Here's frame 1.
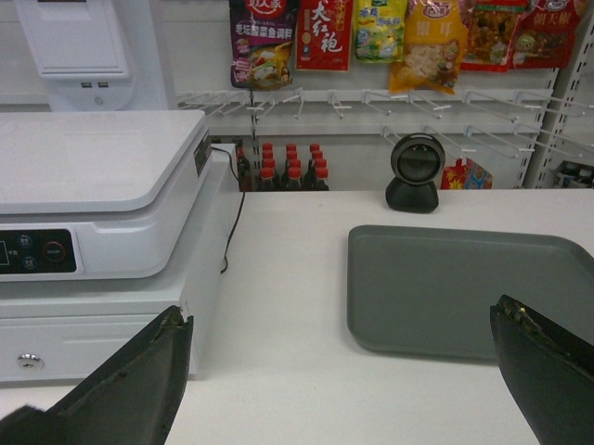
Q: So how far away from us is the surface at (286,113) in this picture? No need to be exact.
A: 1.08 m
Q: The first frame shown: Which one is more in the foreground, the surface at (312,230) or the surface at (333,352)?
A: the surface at (333,352)
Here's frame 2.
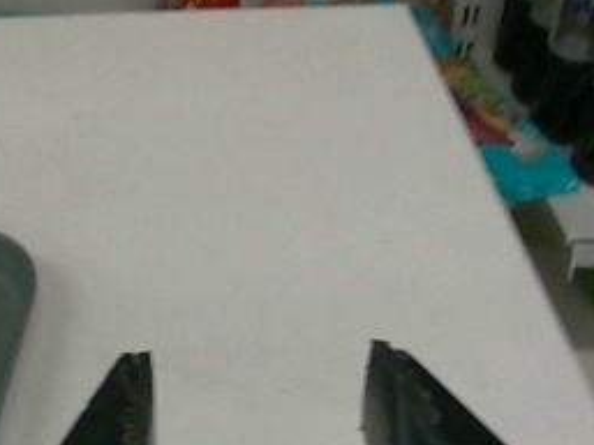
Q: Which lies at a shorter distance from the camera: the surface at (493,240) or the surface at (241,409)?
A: the surface at (241,409)
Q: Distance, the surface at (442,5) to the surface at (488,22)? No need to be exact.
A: 0.06 m
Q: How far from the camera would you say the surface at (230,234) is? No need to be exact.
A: 0.40 m
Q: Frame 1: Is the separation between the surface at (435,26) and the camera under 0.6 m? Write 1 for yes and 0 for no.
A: 0
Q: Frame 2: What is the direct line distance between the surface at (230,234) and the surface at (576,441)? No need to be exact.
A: 0.15 m
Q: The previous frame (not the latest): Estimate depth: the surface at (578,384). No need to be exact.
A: 0.08 m
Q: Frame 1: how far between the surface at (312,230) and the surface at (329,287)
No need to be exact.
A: 0.15 m
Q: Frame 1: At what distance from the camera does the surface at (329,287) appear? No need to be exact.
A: 0.49 m
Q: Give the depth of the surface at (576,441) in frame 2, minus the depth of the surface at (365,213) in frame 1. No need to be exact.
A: -0.33 m
